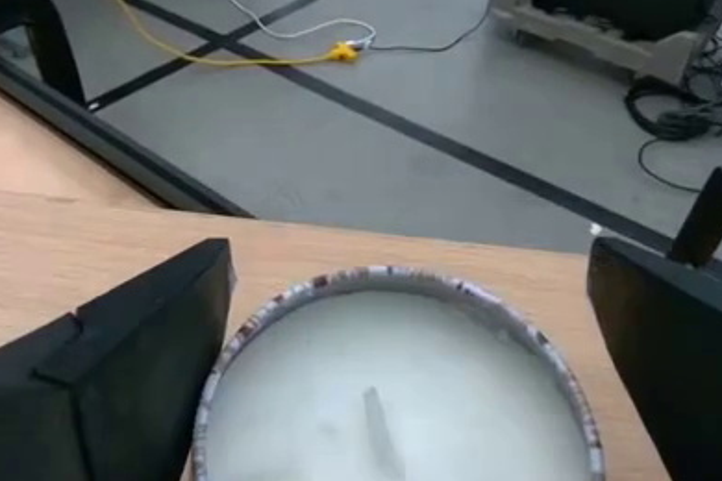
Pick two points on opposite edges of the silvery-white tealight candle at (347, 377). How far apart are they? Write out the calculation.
Physical size: about 5.7 cm
Endpoints: (208, 377), (574, 377)
Apparent size = 574 - 208 = 366 px
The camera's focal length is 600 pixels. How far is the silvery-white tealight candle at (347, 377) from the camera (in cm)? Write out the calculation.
Distance = focal length * physical size / apparent size = 600 * 5.7 / 366 = 9.3 cm
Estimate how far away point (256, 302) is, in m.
0.145
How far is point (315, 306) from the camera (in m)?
0.104
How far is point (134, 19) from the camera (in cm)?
238.2
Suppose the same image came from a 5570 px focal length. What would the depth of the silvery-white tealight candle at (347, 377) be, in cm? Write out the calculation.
Distance = focal length * physical size / apparent size = 5570 * 5.7 / 366 = 86.7 cm
